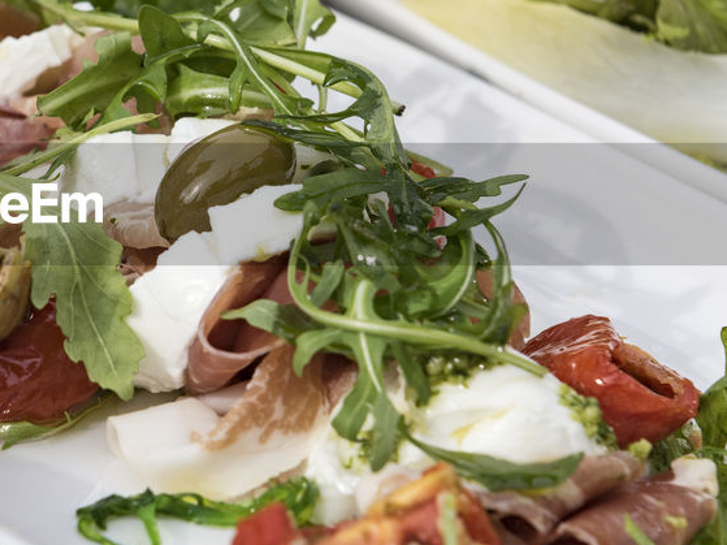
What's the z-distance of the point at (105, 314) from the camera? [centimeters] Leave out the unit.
43.9
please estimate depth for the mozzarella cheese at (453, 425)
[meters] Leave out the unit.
0.405
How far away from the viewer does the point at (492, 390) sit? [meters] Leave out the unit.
0.404
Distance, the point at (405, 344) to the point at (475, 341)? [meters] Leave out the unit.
0.012
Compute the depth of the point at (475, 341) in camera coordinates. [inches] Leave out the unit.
16.0
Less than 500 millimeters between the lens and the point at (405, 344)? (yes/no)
yes
